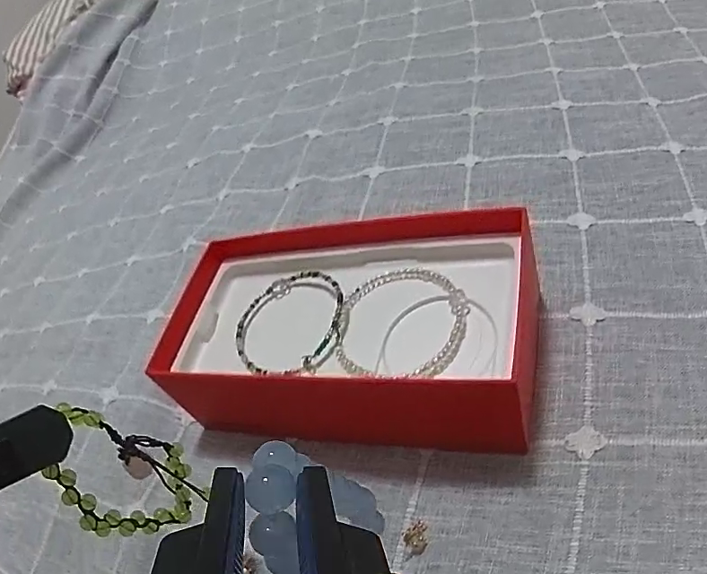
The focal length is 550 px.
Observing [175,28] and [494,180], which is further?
[175,28]

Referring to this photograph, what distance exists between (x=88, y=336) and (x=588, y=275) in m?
0.357

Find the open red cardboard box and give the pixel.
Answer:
[353, 367]

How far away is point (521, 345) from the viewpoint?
7.91 inches

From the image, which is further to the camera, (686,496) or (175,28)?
(175,28)

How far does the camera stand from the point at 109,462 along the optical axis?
0.294 m

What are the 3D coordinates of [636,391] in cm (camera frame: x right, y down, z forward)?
(12.7, 4.2, 21.8)

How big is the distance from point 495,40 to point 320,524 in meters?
0.546

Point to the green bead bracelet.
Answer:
(119,483)

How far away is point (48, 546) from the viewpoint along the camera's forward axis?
0.263 metres

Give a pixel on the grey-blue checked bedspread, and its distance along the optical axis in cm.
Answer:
(693,169), 29.7 cm

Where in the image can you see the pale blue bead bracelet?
(272, 488)

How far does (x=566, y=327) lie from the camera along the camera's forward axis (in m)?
0.257

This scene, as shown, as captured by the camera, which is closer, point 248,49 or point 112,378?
point 112,378

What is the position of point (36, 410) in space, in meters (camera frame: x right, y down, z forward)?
(-0.097, 0.037, 0.146)

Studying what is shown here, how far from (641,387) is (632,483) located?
0.046 m

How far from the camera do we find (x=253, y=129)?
553mm

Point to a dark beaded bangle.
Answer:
(290,322)

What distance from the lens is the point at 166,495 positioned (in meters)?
0.264

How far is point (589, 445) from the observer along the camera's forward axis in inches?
8.29

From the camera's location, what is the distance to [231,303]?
11.86 inches

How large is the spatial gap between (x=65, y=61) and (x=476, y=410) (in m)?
1.012
